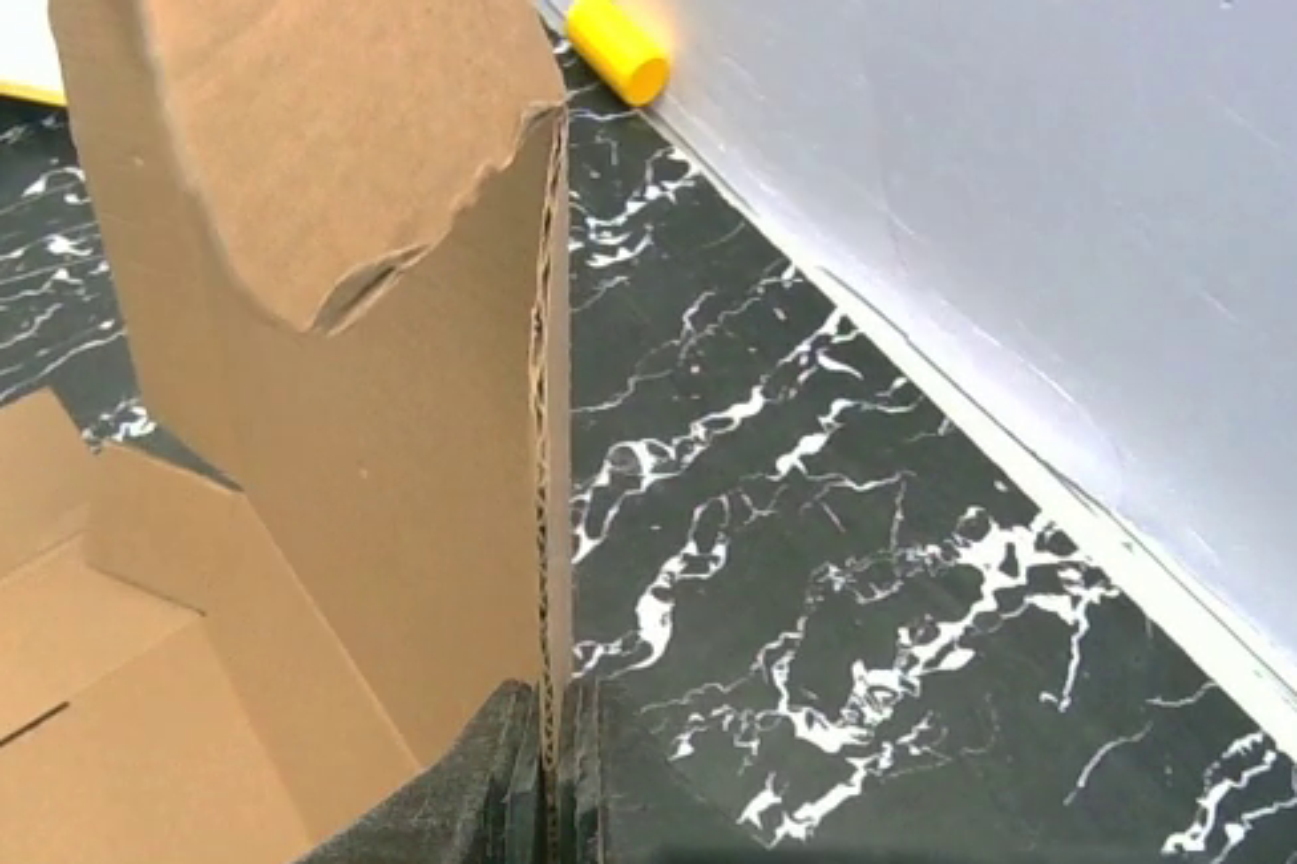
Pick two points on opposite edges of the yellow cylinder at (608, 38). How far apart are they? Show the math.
Physical size ≈ 6.6 cm
Endpoints: (574, 4), (661, 91)
Apparent size = sqrt((661 - 574)^2 + (91 - 4)^2) = 123 px
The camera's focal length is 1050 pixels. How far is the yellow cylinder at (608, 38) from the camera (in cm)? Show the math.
Distance = focal length * physical size / apparent size = 1050 * 6.6 / 123 = 56.3 cm
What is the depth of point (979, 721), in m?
0.427
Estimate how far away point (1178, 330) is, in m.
0.406
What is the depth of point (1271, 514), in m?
0.419
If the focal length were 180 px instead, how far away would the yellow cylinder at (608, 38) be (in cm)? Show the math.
Distance = focal length * physical size / apparent size = 180 * 6.6 / 123 = 9.7 cm
